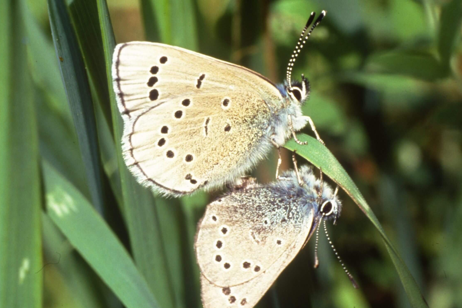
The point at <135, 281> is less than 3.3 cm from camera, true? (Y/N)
N.
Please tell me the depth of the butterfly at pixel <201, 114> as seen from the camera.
Approx. 5.1 cm.
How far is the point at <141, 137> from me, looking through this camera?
Approx. 4.8 cm.
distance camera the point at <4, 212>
Approx. 4.5 cm.
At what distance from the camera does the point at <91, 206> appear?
Approx. 4.8 cm.
